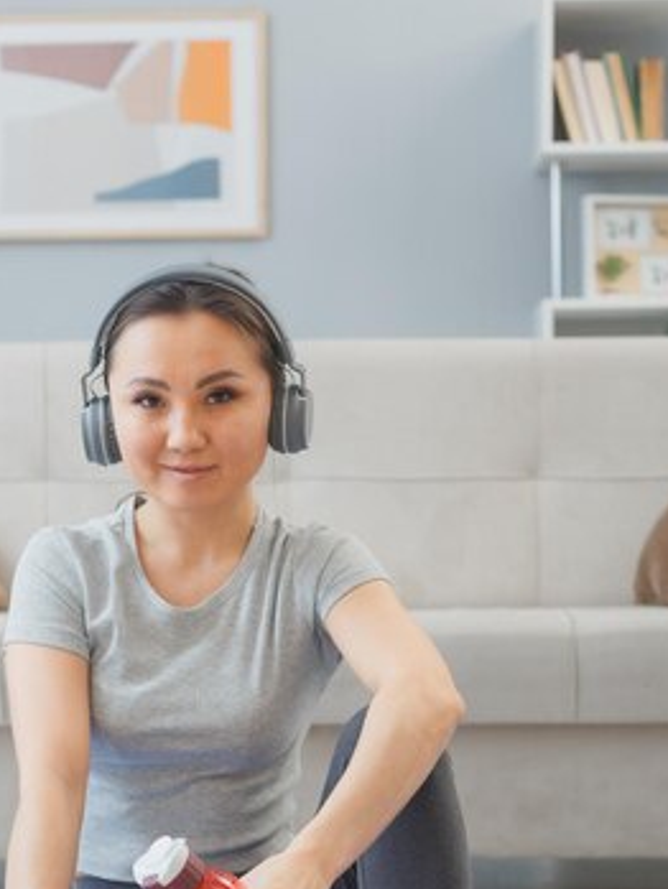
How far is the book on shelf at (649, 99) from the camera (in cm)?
508.2
